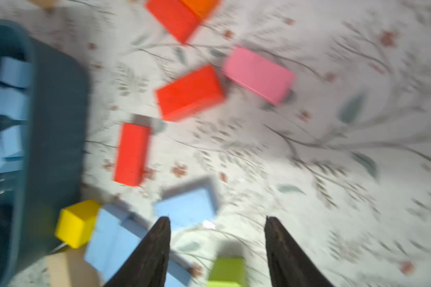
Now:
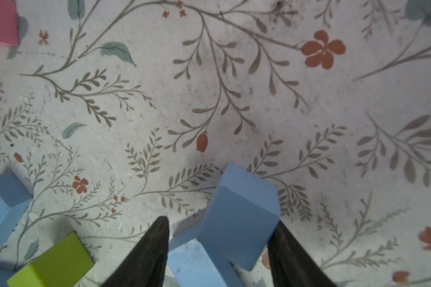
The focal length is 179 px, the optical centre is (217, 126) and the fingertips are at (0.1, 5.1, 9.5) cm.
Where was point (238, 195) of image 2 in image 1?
out of view
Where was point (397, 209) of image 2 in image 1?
out of view
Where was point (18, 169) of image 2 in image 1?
[217, 184]
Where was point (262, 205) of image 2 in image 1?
out of view
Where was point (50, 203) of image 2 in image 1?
[233, 225]
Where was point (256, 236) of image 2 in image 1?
out of view
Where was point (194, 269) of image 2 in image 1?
out of view
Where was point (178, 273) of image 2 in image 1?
out of view
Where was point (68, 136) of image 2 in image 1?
[283, 191]
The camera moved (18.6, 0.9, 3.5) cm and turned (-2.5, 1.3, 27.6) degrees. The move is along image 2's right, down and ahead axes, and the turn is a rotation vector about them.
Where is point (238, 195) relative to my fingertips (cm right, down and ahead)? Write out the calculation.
Match in image 1: out of view, so can't triangulate
Depth ≈ 8.2 cm
Right of the camera ≈ 1.0 cm
Down from the camera ≈ 3.0 cm
Offset = (right, down, depth) − fingertips = (1.0, 3.0, 8.2) − (0.1, 5.1, 9.5) = (0.9, -2.1, -1.3) cm
Between the fingers? no
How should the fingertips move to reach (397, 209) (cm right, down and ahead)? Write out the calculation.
Match in image 1: out of view, so can't triangulate
Depth ≈ 9.3 cm
Right of the camera ≈ 9.3 cm
Down from the camera ≈ 4.1 cm
Offset = (right, down, depth) − fingertips = (9.3, 4.1, 9.3) − (0.1, 5.1, 9.5) = (9.2, -1.0, -0.2) cm
Between the fingers? no
